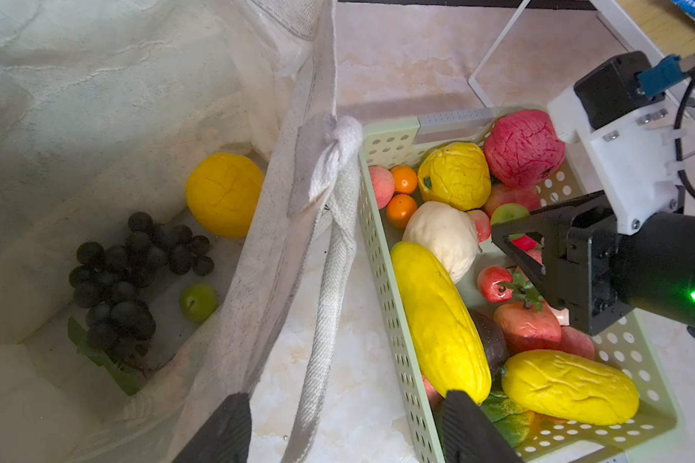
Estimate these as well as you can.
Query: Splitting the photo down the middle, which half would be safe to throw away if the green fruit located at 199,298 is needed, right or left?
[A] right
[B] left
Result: [A]
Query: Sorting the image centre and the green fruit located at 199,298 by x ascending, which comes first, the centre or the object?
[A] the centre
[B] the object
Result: [B]
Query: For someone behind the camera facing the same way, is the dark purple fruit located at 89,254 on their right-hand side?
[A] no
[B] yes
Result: [A]
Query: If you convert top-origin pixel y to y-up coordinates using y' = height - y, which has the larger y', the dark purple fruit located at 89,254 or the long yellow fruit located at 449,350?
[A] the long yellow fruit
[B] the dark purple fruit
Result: [B]
